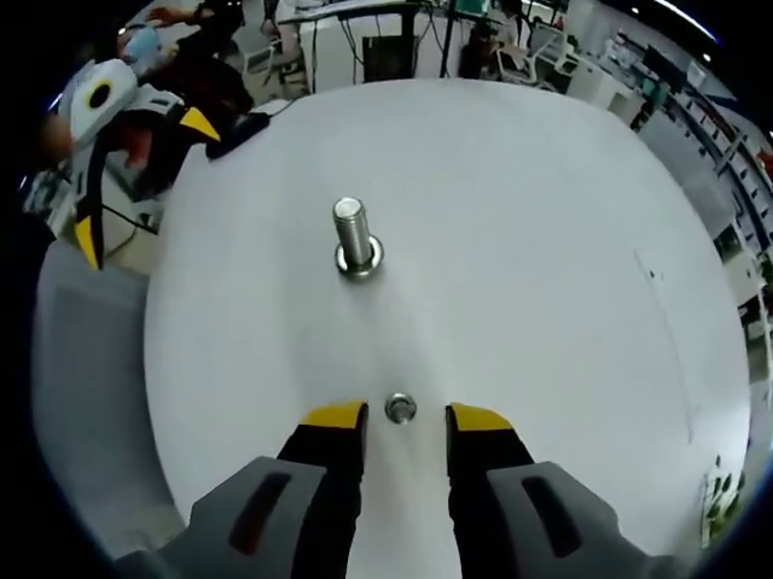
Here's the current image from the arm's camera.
the small bolt located at column 399, row 409 grip opening = 2.1 cm
the small bolt located at column 399, row 409 observed depth = 15.6 cm
sensor-to-large bolt located at column 353, row 239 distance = 15.1 cm
